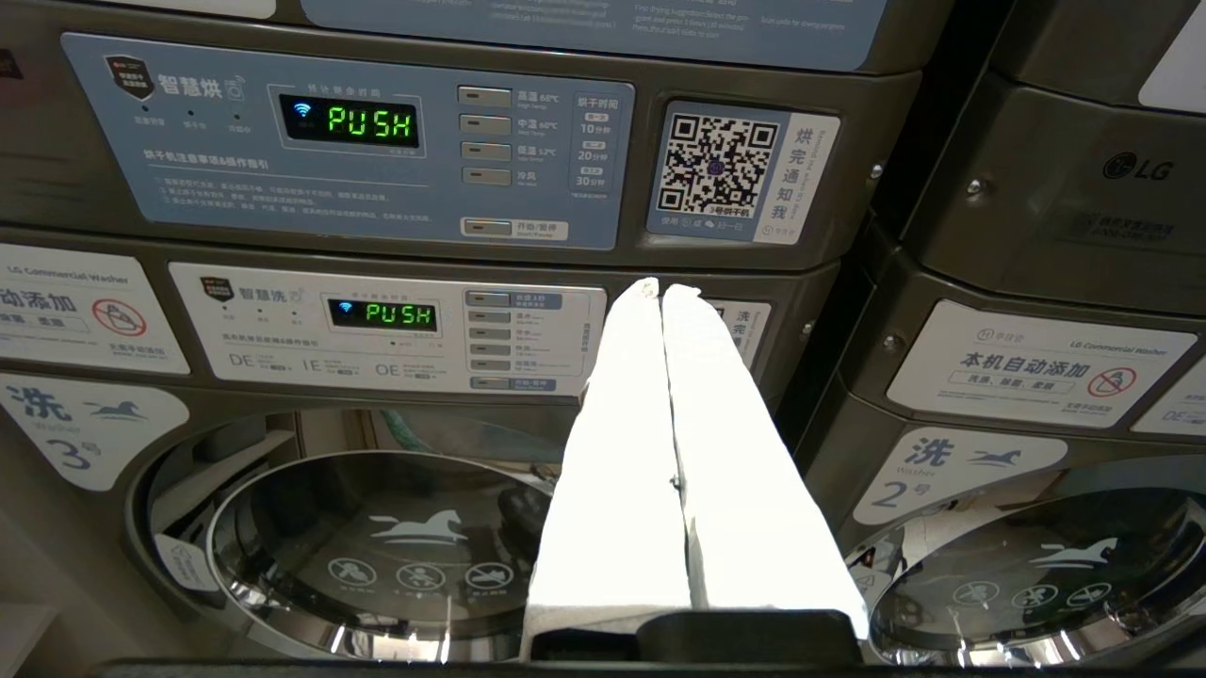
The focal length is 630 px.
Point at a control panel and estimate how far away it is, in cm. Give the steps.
Pixel: (349, 141)
Edges: (101, 126), (622, 173)
Size in pixels = sqrt((622 - 101)**2 + (173 - 126)**2) = 523 px
True size ~ 28.0 cm
Distance = focal length * true size / size in pixels = 630 * 28.0 / 523 = 33.7 cm
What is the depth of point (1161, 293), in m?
0.425
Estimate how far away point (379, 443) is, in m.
0.523
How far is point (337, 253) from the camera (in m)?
0.386
